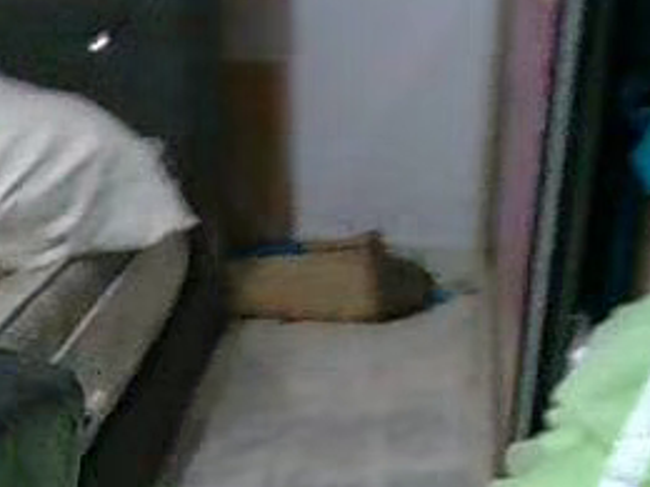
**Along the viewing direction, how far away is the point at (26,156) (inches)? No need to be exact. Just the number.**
44

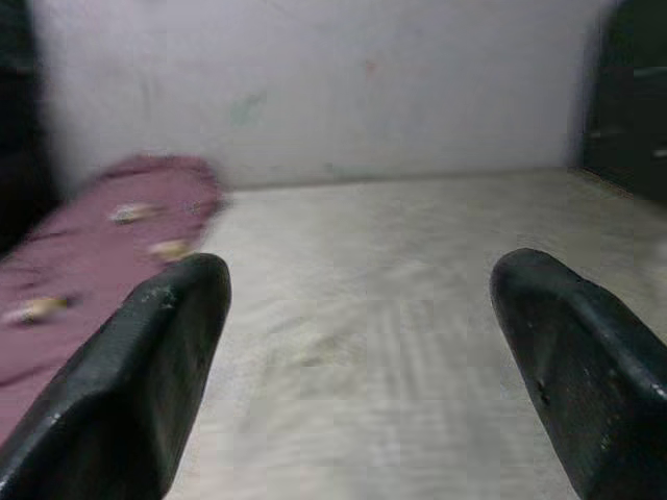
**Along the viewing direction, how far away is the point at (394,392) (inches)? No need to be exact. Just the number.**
23

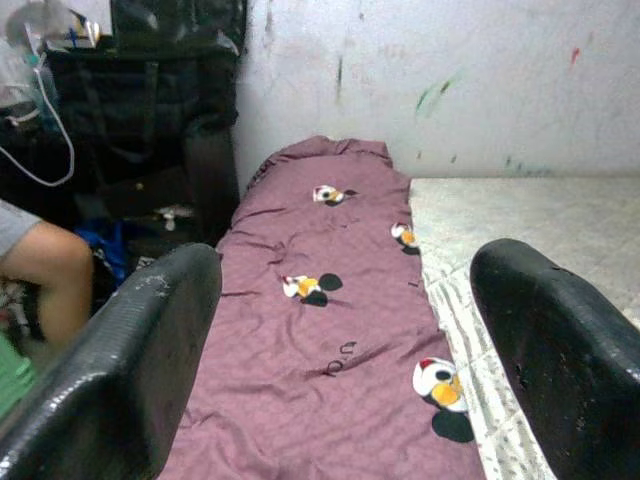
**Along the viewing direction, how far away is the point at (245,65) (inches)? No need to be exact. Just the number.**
51

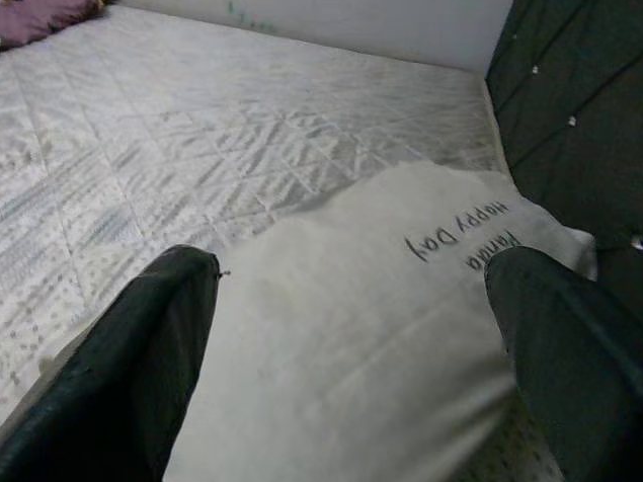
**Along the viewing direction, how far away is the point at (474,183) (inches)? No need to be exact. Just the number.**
20

